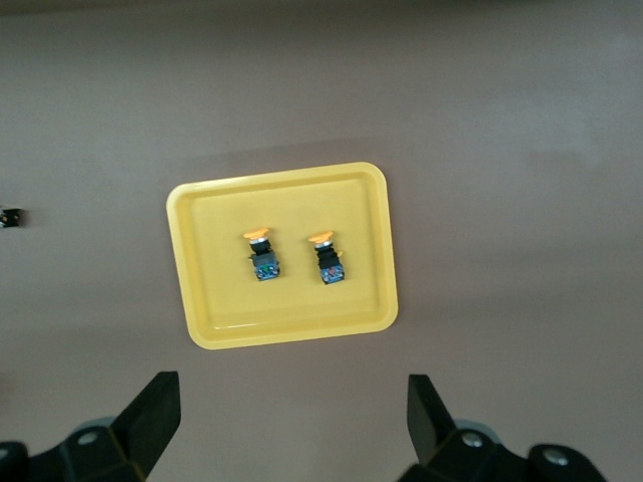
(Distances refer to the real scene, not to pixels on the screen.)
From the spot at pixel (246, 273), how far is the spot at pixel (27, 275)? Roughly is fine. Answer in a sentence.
The 3D distance between the spot at pixel (246, 273) and the spot at pixel (27, 275) comes to 361 millimeters.

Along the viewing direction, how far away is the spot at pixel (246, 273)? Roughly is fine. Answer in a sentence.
Seen from the camera, the spot at pixel (246, 273) lies at a depth of 632 millimeters.

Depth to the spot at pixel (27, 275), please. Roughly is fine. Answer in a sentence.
Measured from the camera, the spot at pixel (27, 275) is 631 millimeters away.

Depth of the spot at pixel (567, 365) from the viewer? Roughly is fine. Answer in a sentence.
The distance from the camera to the spot at pixel (567, 365) comes out to 650 millimeters.

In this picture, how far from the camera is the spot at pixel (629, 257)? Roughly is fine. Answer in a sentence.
The spot at pixel (629, 257) lies at roughly 623 millimeters from the camera.

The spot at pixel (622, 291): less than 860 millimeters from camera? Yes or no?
Yes

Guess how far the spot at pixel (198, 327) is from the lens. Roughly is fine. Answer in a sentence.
From the viewpoint of this photo, the spot at pixel (198, 327) is 620 millimeters away.

